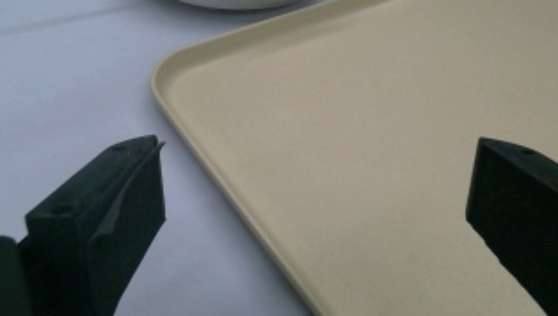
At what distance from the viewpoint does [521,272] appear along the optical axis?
0.082 meters

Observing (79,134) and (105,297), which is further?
(79,134)

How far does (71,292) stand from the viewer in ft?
0.217

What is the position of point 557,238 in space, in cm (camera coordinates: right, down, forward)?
(5.2, 1.5, 7.2)

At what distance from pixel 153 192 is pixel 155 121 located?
125mm

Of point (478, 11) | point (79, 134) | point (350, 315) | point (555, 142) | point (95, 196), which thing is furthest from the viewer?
point (478, 11)

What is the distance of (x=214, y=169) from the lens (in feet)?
0.571

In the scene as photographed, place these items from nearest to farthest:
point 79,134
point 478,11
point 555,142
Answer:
1. point 79,134
2. point 555,142
3. point 478,11

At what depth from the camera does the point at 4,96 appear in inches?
8.29

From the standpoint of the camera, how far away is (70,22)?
26.1 centimetres

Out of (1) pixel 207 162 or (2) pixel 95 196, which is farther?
(1) pixel 207 162

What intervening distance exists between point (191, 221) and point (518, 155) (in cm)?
12.8

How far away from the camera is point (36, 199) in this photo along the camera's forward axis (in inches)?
6.75

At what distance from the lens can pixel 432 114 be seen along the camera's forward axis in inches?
8.88

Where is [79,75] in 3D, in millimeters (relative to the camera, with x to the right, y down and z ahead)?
(-119, -49, 227)

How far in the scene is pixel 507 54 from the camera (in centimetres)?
27.5

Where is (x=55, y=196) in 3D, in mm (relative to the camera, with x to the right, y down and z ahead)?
(-40, 7, 69)

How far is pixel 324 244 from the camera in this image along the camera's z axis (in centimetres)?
16.6

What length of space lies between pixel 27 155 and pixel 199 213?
92 mm

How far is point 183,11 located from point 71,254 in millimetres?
253

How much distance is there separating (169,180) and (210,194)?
0.021m

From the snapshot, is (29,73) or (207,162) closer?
(207,162)

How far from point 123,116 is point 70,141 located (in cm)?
2.9
